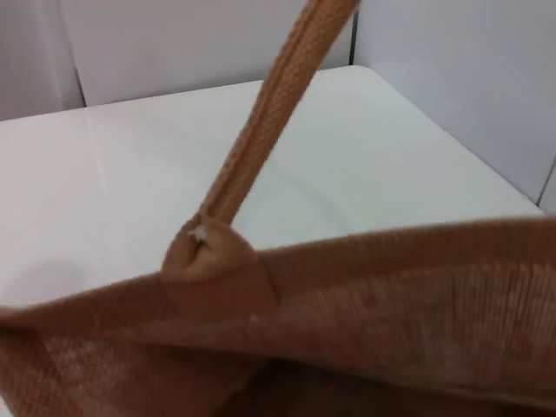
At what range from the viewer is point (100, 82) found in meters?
0.684

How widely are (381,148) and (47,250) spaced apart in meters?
0.367

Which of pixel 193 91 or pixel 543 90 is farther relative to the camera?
pixel 193 91

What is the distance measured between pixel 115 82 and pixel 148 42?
6.9cm

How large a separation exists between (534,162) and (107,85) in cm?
51.7

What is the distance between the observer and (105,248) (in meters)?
0.472

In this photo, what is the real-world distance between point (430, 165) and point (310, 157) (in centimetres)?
13.2

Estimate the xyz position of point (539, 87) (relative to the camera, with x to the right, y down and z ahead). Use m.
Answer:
(0.237, -0.114, 0.492)

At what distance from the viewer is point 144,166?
57.5cm

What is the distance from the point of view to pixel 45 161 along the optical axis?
1.906 feet

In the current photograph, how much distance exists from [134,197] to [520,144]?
1.286 feet

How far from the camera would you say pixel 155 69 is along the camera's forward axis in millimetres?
699

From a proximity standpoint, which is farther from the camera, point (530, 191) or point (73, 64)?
point (73, 64)

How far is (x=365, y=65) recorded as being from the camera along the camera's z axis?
0.795m

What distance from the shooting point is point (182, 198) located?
0.529 m

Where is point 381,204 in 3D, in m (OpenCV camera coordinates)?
(0.098, -0.005, 0.525)

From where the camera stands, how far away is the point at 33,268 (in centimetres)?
45.2

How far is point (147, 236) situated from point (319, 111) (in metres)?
0.298

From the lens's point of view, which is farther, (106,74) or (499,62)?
(106,74)

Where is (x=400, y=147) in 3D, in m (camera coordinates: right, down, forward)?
(0.136, -0.072, 0.611)

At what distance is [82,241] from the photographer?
1.571 ft
